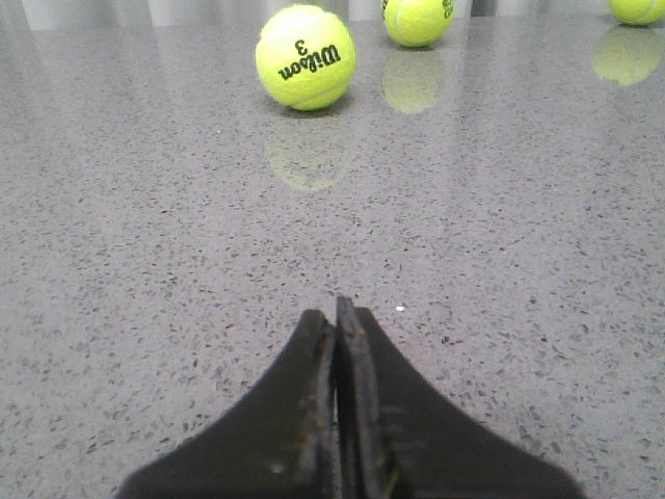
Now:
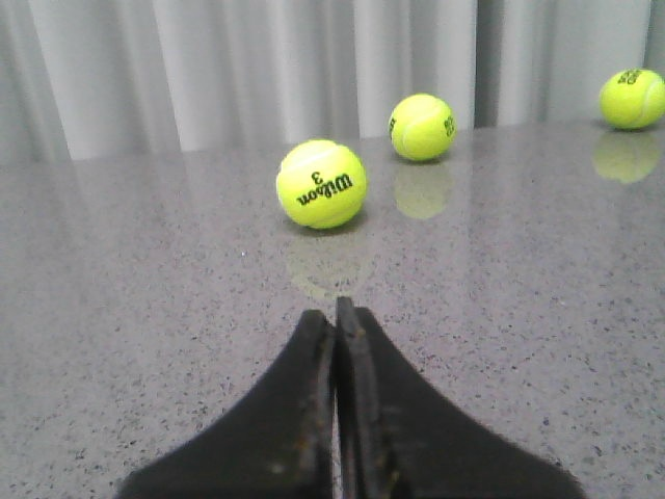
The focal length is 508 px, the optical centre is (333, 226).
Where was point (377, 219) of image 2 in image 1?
[365, 103]
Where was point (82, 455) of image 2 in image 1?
[43, 320]
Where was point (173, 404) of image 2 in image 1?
[141, 274]
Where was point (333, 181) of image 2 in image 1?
[318, 52]
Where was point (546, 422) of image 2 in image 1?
[531, 300]
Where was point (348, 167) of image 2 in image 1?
[336, 38]
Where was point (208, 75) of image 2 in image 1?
out of view
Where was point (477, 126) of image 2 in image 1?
[475, 15]
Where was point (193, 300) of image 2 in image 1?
[164, 175]
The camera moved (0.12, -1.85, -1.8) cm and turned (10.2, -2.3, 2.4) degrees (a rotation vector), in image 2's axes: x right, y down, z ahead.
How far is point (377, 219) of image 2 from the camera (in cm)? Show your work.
Same point in image 1: (365, 103)
Lens distortion: small
Without the rotation = (365, 103) rotated by (-10.2, 2.3, -2.4) degrees = (381, 194)
Parallax in y = 194 - 219 = -25 px
Pixels from centre = 194 - 226 = -32 px
Depth = (focal length * move down - pixels from centre * move ahead) / parallax = (508 * (-1.85) - (-32) * (-1.8)) / (-25) = (-939.8 - 57.6) / (-25) = -997.4 / (-25) = 39.9 cm
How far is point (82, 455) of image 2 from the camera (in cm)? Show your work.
Same point in image 1: (43, 320)
Lens distortion: small
Without the rotation = (43, 320) rotated by (-10.2, 2.3, -2.4) degrees = (61, 427)
Parallax in y = 427 - 455 = -28 px
Pixels from centre = 427 - 226 = 201 px
Depth = (focal length * move down - pixels from centre * move ahead) / parallax = (508 * (-1.85) - 201 * (-1.8)) / (-28) = (-939.8 - (-361.8)) / (-28) = -578 / (-28) = 20.6 cm
